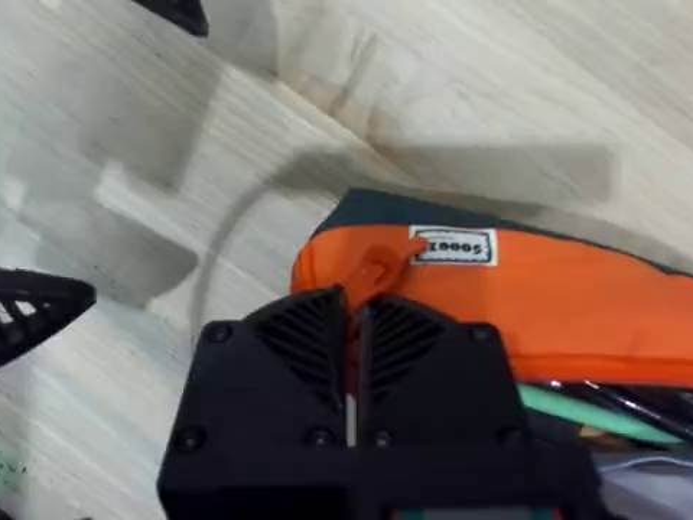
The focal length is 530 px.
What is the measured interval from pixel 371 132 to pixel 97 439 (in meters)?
0.23

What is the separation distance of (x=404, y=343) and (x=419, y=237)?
0.234ft

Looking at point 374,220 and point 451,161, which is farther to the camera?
point 451,161

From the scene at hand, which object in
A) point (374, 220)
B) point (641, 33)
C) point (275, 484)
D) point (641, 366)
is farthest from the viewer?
point (641, 33)

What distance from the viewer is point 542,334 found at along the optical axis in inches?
8.01

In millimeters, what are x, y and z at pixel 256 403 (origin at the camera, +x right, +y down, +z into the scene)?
(-23, 37, 137)

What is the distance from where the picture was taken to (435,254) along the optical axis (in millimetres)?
220

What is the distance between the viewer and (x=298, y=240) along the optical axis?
275mm

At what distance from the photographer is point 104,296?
0.28 m

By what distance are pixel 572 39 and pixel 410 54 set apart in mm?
79

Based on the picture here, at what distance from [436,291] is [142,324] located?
0.17 m

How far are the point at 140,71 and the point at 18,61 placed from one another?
0.06 m

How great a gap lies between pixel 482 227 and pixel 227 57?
15.2 centimetres

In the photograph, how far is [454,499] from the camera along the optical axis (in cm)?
10.5

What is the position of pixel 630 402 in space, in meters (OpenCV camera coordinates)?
(0.127, 0.064, 0.237)

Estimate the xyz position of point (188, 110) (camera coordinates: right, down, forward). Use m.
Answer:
(-0.081, -0.077, 0.269)

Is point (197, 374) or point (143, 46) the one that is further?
point (143, 46)

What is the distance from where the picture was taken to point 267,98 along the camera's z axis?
0.27 metres

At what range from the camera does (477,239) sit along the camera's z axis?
8.98 inches

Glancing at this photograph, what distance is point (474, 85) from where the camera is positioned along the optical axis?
0.856ft

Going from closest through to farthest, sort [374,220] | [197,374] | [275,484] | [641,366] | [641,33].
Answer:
[275,484] < [197,374] < [641,366] < [374,220] < [641,33]

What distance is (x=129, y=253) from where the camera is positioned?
0.28 metres
